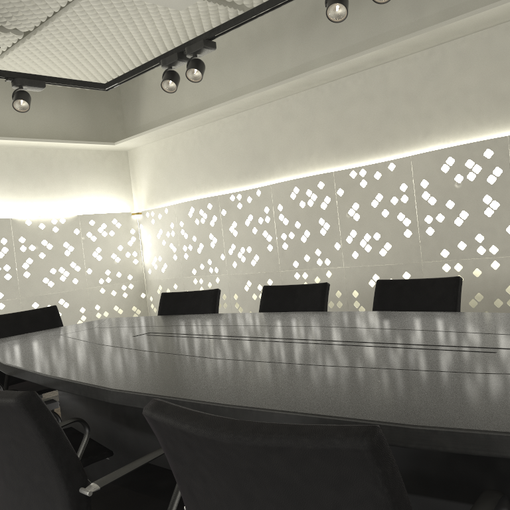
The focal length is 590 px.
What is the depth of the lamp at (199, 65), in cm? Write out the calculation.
Opposite edges: (209, 39), (190, 81)
Physical size ≈ 24.4 cm
Size in the image = √((209 − 190)² + (81 − 39)²) = 46 px
Depth = focal length × physical size ÷ size in the image = 590 × 24.4 ÷ 46 = 313.0 cm
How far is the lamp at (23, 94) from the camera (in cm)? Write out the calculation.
Opposite edges: (24, 78), (24, 112)
Physical size ≈ 19.8 cm
Size in the image = 112 − 78 = 34 px
Depth = focal length × physical size ÷ size in the image = 590 × 19.8 ÷ 34 = 343.6 cm
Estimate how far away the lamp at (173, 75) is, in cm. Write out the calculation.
Opposite edges: (182, 51), (167, 92)
Physical size ≈ 24.5 cm
Size in the image = √((182 − 167)² + (92 − 51)²) = 44 px
Depth = focal length × physical size ÷ size in the image = 590 × 24.5 ÷ 44 = 328.5 cm
